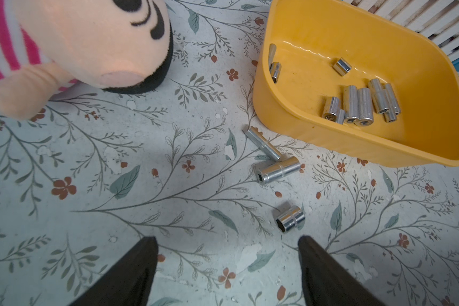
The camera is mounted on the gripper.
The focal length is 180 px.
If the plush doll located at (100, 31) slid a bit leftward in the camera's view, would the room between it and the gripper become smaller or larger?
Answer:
larger
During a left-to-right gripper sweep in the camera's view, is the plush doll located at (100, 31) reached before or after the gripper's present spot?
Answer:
before
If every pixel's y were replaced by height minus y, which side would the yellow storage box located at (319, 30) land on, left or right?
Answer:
right
